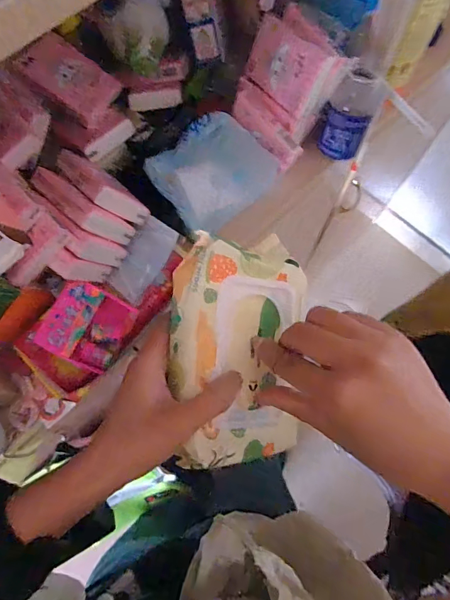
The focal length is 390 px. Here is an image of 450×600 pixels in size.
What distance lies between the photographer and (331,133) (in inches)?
19.33

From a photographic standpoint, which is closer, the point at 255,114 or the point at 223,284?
the point at 223,284

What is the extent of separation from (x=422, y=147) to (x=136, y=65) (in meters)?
0.890

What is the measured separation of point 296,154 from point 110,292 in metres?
0.265

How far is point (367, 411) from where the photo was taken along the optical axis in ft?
0.628

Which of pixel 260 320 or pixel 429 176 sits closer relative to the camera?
pixel 260 320

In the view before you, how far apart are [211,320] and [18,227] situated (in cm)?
20.8

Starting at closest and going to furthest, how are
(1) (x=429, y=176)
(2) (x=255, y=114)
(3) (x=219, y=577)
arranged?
(3) (x=219, y=577) < (2) (x=255, y=114) < (1) (x=429, y=176)

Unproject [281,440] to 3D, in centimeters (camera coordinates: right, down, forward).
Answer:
(3.8, 9.5, 27.3)

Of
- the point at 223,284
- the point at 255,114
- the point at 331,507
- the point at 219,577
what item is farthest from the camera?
the point at 331,507

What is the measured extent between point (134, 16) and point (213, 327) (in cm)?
40.7

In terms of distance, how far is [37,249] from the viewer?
0.354m

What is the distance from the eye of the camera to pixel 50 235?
35.6 cm

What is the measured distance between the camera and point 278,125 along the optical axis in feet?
1.511

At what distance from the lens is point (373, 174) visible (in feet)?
3.932

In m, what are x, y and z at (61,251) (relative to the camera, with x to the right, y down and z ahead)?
(-0.157, -0.047, 0.369)

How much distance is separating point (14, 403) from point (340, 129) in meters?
0.494

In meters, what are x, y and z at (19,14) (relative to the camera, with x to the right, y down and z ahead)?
(-0.090, -0.126, 0.164)

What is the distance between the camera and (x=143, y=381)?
24.1 centimetres

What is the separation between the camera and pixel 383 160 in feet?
3.762

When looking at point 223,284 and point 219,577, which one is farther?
point 219,577

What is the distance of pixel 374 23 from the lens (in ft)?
1.405

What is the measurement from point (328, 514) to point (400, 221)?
962 millimetres
